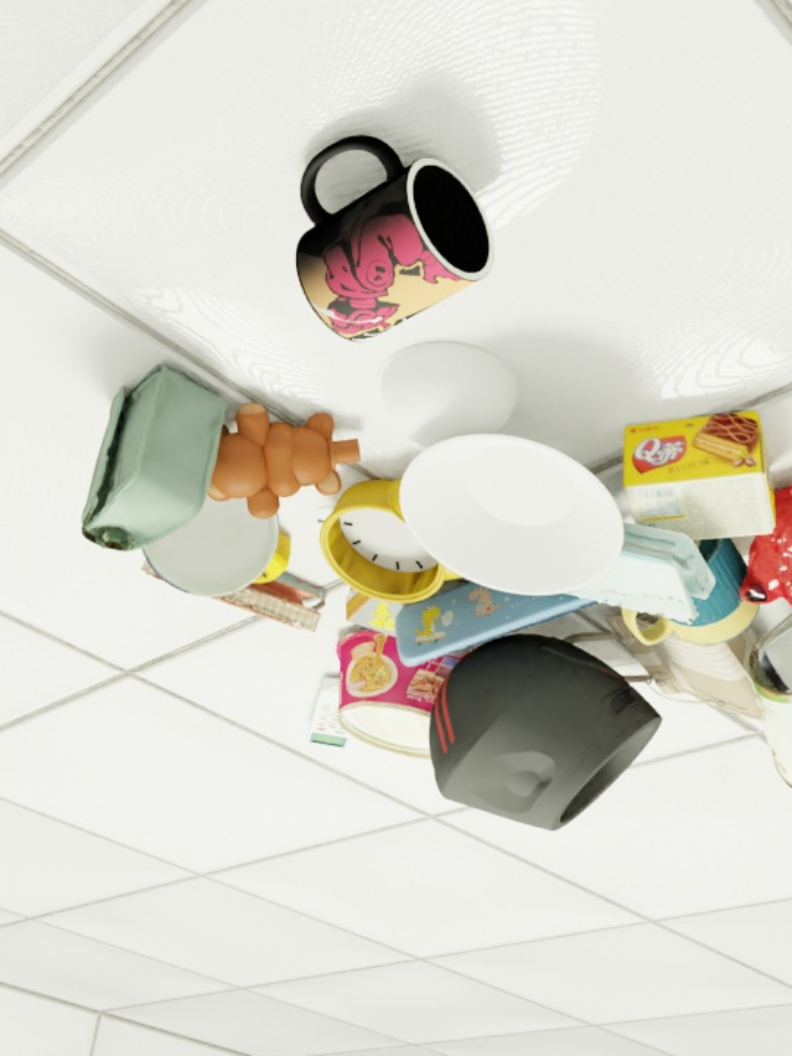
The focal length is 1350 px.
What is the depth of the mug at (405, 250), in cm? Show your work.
Edges: (362, 134), (362, 338)
Actual size ~ 12.9 cm
Size in the image = 338 - 134 = 204 px
Distance = focal length * actual size / size in the image = 1350 * 12.9 / 204 = 85.4 cm
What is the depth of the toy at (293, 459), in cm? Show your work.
Edges: (216, 458), (360, 458)
Actual size ~ 11.6 cm
Size in the image = 360 - 216 = 144 px
Distance = focal length * actual size / size in the image = 1350 * 11.6 / 144 = 108.8 cm
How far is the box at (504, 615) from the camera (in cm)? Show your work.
Edges: (404, 663), (588, 599)
Actual size ~ 17.3 cm
Size in the image = sqrt((588 - 404)**2 + (663 - 599)**2) = 195 px
Distance = focal length * actual size / size in the image = 1350 * 17.3 / 195 = 119.8 cm
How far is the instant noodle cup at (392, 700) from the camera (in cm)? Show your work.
Edges: (336, 644), (447, 676)
Actual size ~ 11.9 cm
Size in the image = sqrt((447 - 336)**2 + (676 - 644)**2) = 116 px
Distance = focal length * actual size / size in the image = 1350 * 11.9 / 116 = 138.5 cm
